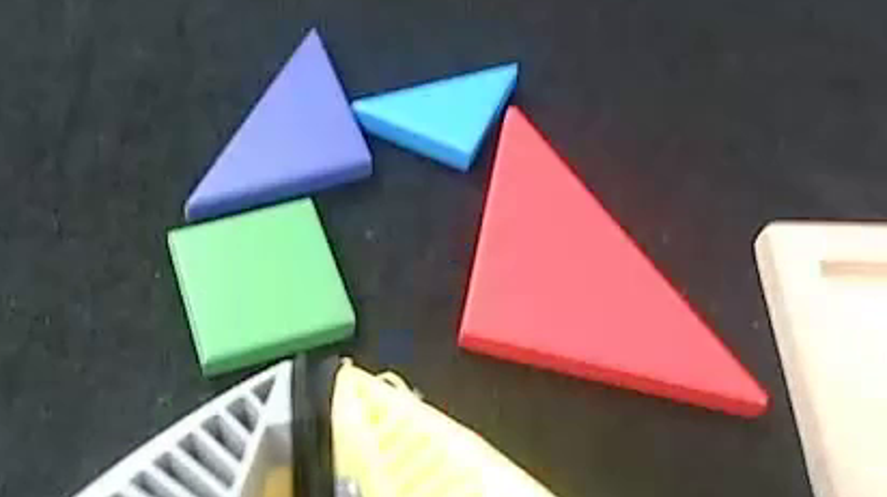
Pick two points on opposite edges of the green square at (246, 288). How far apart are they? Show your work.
Physical span ≈ 3.8 cm
Endpoints: (185, 306), (336, 264)
Span in the image = √((336 - 185)² + (306 - 264)²) = 157 px
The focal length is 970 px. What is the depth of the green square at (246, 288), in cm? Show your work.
Distance = focal length × physical span / span in the image = 970 × 3.8 / 157 = 23.5 cm
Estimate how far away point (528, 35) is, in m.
0.291
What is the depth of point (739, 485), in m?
0.217
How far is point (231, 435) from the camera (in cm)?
11.5
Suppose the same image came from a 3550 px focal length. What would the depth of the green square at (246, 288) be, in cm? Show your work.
Distance = focal length × physical span / span in the image = 3550 × 3.8 / 157 = 85.9 cm
